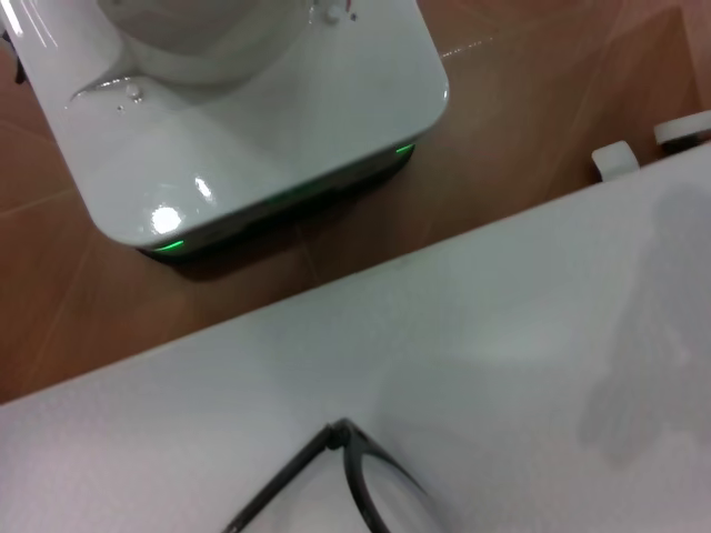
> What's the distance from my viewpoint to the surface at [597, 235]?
Its depth is about 8.4 in.
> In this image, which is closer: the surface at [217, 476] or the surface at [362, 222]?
The surface at [217, 476] is nearer.
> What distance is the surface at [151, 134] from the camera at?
The depth is 23.1 in.
